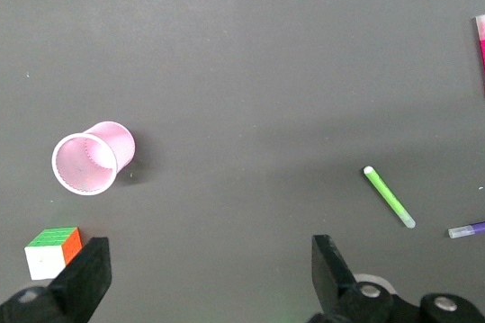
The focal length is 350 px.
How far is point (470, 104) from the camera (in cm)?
54.2
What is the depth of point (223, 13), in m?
0.523
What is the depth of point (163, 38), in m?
0.534
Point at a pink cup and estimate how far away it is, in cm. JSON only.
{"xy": [88, 159], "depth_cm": 56.1}
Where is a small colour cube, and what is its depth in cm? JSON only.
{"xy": [54, 248], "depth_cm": 55.1}
